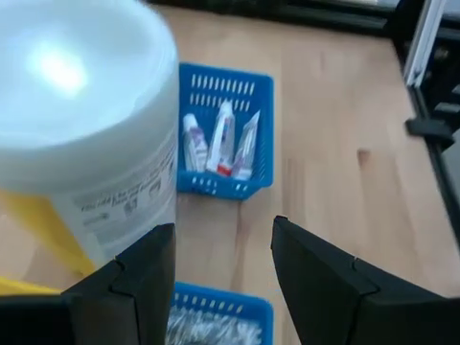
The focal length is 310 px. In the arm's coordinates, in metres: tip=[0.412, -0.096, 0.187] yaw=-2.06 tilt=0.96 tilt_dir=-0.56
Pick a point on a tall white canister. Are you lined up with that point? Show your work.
Tall white canister: at (38, 96)
Going straight down, the gripper lands at: (186, 318)
Offset right in the image ~ -0.069 m
Offset up in the image ~ 0.042 m
Image right, in the arm's axes = (cos(yaw), sin(yaw)) = (cos(-2.06), sin(-2.06)) = (-0.470, -0.883)
Image up, in the arm's axes = (-sin(yaw), cos(yaw)) = (0.883, -0.470)
Move = offset right * image right + offset up * image up = -0.069 * (-0.470, -0.883) + 0.042 * (0.883, -0.470) = (0.070, 0.041) m
Goal = tip + move = (0.412, -0.096) + (0.070, 0.041) = (0.482, -0.055) m
Distance to move = sqrt(0.070**2 + 0.041**2) = 0.081 m
Lined up (within 0.02 m)? 0.081 >= 0.02, so no
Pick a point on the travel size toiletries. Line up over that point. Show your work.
Travel size toiletries: at (218, 143)
Going straight down, the gripper lands at: (186, 318)
Offset right in the image ~ 0.034 m
Offset up in the image ~ 0.183 m
Image right, in the arm's axes = (cos(yaw), sin(yaw)) = (cos(-2.06), sin(-2.06)) = (-0.470, -0.883)
Image up, in the arm's axes = (-sin(yaw), cos(yaw)) = (0.883, -0.470)
Move = offset right * image right + offset up * image up = 0.034 * (-0.470, -0.883) + 0.183 * (0.883, -0.470) = (0.146, -0.116) m
Goal = tip + move = (0.412, -0.096) + (0.146, -0.116) = (0.558, -0.212) m
Distance to move = sqrt(0.146**2 + (-0.116)**2) = 0.186 m
Lined up before the move (within 0.02 m)? 0.186 >= 0.02, so no
